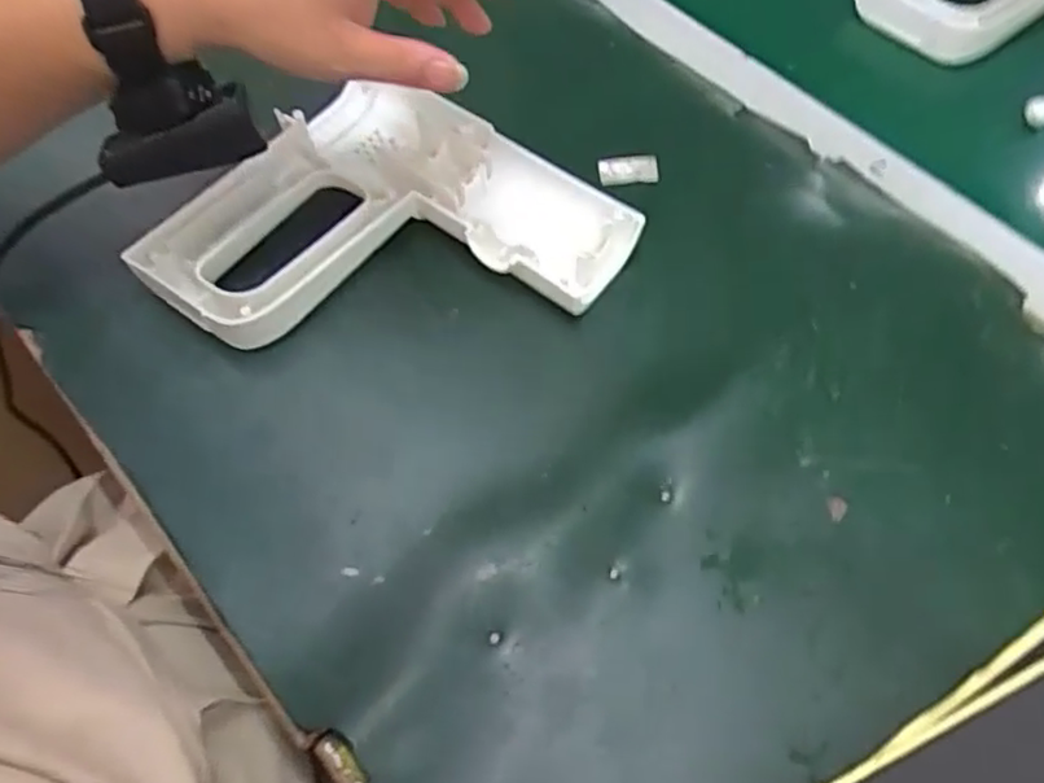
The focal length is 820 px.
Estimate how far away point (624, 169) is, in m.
0.471
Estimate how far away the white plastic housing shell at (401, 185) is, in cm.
43.2
